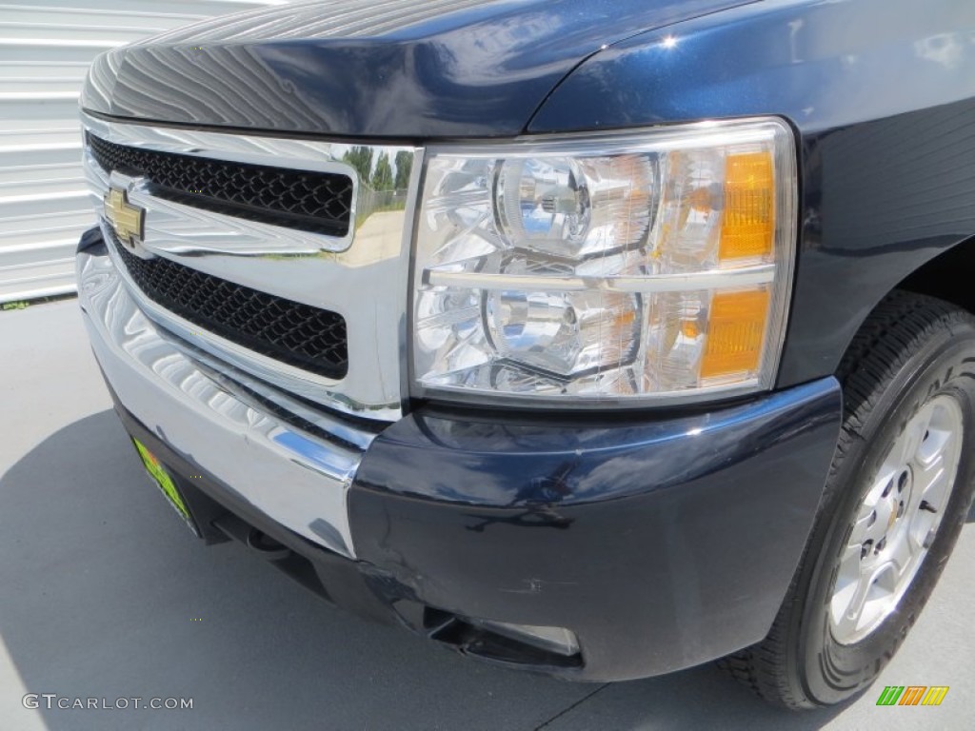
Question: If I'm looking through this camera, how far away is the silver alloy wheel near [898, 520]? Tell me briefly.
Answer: Depth: 2.17 m.

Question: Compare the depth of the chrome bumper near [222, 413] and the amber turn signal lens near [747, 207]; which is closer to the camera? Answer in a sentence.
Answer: The amber turn signal lens is in front.

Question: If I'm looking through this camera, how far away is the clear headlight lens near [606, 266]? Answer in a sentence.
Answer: The clear headlight lens near [606, 266] sits about 1.63 m away.

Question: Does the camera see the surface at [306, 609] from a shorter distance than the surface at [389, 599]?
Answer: no

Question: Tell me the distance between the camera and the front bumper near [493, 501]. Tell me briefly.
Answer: Somewhere near 1.63 m.

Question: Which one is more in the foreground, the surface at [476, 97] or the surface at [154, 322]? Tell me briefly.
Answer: The surface at [476, 97], it seems.

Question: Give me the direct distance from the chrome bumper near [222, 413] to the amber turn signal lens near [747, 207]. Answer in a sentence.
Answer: I get 0.78 m.

